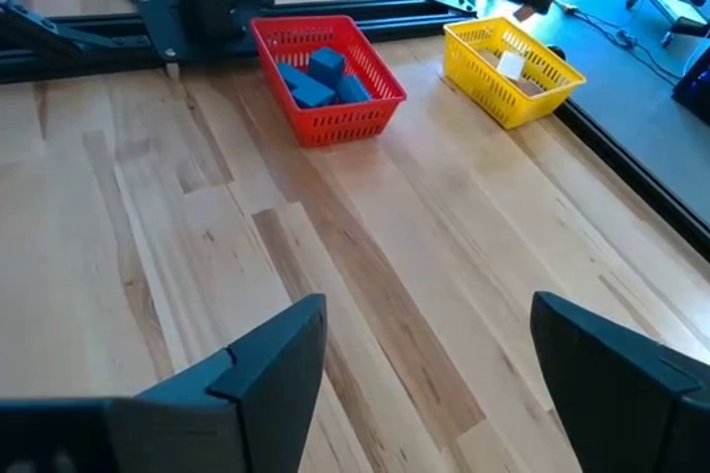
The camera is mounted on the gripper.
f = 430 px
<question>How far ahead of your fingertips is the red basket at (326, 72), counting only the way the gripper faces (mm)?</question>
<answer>398 mm.</answer>
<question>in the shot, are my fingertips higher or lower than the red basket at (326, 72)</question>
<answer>Lower.</answer>
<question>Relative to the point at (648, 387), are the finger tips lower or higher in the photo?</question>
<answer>Higher.</answer>
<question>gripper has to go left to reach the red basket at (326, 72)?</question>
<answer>Yes.</answer>
